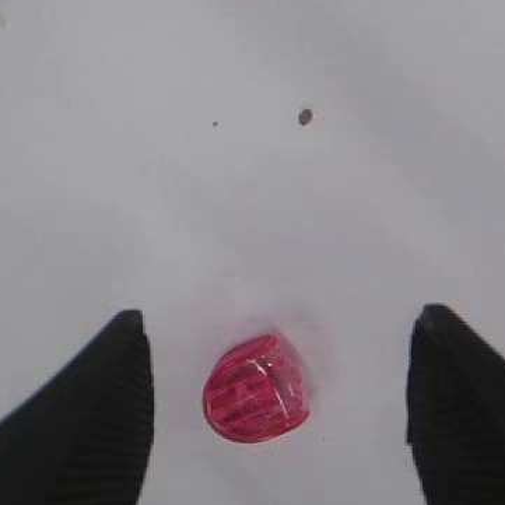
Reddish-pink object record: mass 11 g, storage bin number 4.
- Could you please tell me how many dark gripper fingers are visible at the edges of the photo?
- Two fingers
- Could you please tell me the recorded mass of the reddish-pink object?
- The recorded mass of the reddish-pink object is 11 g.
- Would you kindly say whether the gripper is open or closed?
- It is open
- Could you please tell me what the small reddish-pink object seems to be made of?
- Shiny, translucent plastic
- gap between jaw tips and the red sharpener seen at <256, 389>, in millimetres?
- 167 millimeters
